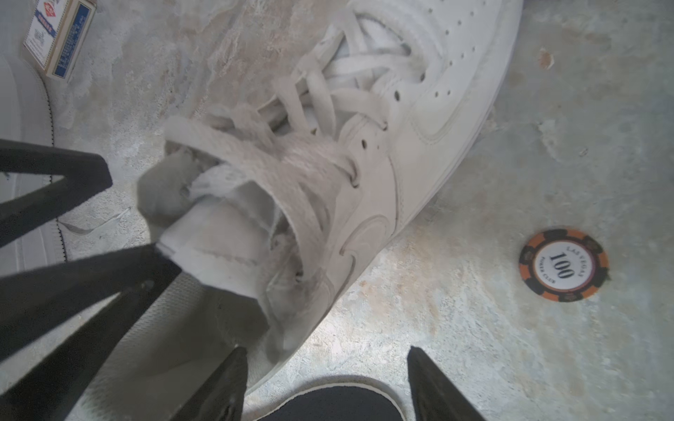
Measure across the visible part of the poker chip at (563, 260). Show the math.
Actual size ≈ 4.0 cm
Edge pixels: (563, 228), (563, 301)
Apparent size = 301 − 228 = 73 px
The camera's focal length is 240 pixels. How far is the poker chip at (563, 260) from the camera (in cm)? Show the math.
Distance from the camera = focal length × actual size ÷ apparent size = 240 × 4.0 ÷ 73 = 13.2 cm
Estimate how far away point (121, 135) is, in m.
0.254
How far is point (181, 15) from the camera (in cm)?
22.0
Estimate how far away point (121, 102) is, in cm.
25.1
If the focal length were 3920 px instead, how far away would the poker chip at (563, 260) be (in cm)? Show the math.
Distance from the camera = focal length × actual size ÷ apparent size = 3920 × 4.0 ÷ 73 = 214.8 cm
